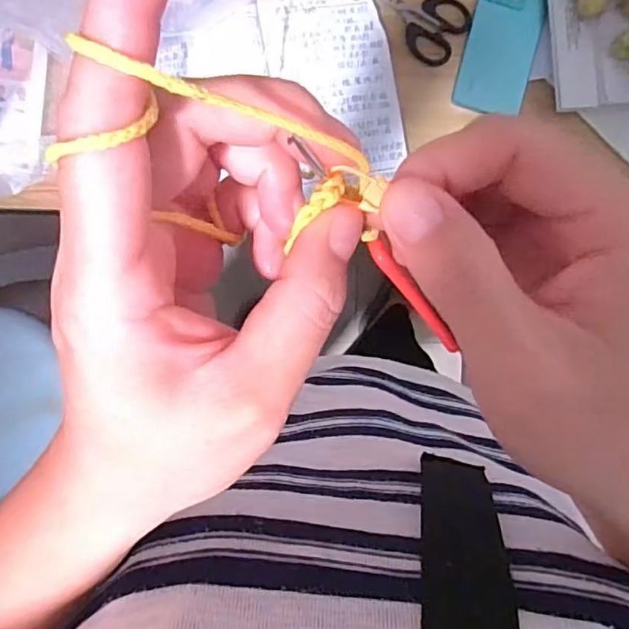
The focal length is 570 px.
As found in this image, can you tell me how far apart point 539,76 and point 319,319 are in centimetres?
59.0

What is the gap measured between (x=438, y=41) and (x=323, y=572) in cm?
55.6

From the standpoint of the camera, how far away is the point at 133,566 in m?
0.209

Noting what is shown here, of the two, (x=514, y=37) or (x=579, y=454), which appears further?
(x=514, y=37)

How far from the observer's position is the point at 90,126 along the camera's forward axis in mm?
111

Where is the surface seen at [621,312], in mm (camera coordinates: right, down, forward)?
(77, -1, 147)

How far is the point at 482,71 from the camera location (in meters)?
0.603

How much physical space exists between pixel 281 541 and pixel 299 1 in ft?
1.723

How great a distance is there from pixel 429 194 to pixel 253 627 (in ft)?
0.492

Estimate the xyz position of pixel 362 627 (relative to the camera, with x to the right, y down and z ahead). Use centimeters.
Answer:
(1.6, 10.6, 19.3)

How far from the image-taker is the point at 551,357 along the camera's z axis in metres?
0.144

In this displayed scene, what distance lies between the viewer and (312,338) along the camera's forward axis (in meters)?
0.148

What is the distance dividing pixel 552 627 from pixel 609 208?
0.136m

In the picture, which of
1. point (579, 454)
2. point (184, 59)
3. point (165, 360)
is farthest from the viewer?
point (184, 59)

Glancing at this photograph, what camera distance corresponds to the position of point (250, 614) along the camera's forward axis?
0.191 m

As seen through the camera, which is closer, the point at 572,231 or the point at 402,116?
the point at 572,231

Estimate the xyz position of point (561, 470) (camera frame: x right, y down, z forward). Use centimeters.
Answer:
(6.9, 4.4, 16.4)

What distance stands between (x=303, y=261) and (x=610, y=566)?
0.182 m

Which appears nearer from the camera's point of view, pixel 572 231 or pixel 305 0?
pixel 572 231

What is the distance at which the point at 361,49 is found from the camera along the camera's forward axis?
1.878ft

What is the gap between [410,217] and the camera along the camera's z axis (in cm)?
14.8

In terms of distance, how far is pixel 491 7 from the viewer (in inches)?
23.63

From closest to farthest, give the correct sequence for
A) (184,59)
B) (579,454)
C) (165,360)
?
(165,360) < (579,454) < (184,59)
